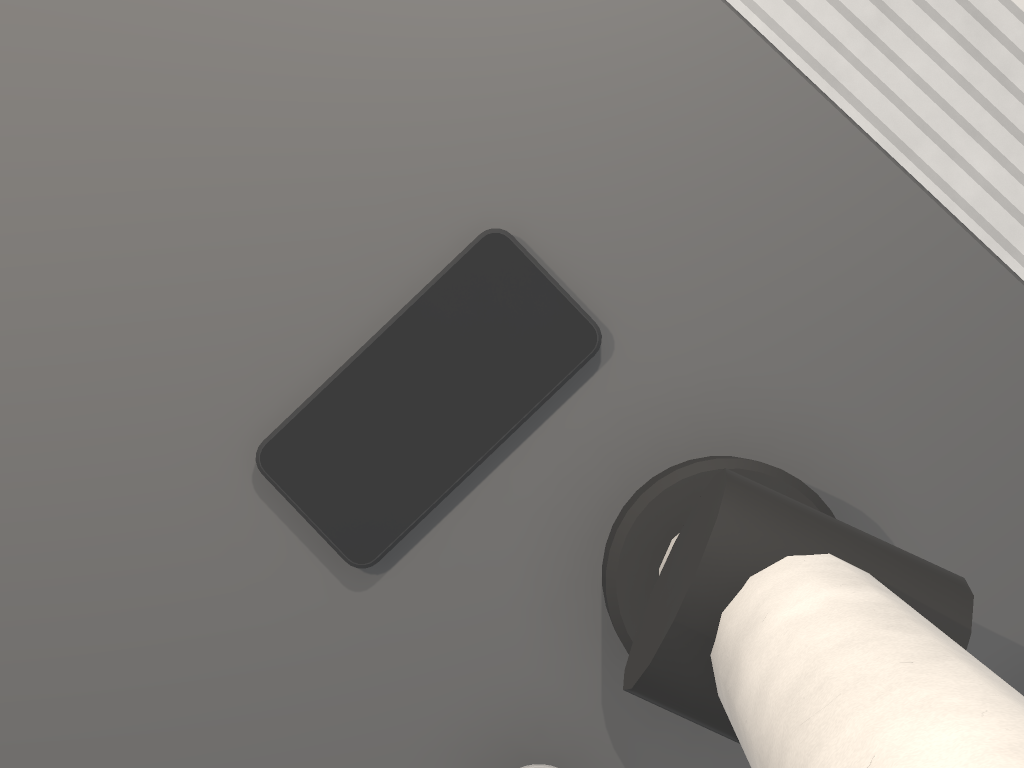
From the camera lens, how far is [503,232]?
2.286 ft

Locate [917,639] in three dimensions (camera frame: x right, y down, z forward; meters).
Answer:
(0.088, 0.055, 0.365)

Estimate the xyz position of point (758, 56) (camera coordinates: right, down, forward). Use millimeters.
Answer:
(103, -137, 706)

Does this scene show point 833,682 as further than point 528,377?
No

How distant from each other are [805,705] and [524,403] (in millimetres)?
353

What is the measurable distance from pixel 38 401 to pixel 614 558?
0.812 ft

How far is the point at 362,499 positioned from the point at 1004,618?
0.889 feet

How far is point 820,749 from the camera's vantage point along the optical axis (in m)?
0.324

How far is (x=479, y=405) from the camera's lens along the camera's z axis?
69.6 centimetres

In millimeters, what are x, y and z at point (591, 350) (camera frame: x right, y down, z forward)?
(33, -14, 696)

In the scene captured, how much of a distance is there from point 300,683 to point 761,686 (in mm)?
345

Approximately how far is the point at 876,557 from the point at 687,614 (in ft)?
0.206

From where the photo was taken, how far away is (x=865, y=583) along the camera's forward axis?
44.3 centimetres

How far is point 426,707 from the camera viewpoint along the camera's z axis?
70.2 cm

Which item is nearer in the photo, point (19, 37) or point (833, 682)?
point (833, 682)

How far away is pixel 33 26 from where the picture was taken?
70.5 cm

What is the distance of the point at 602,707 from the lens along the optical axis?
0.703 m

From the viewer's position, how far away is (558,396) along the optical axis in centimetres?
70.4

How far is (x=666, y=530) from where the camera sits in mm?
669

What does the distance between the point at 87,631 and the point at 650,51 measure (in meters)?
0.336
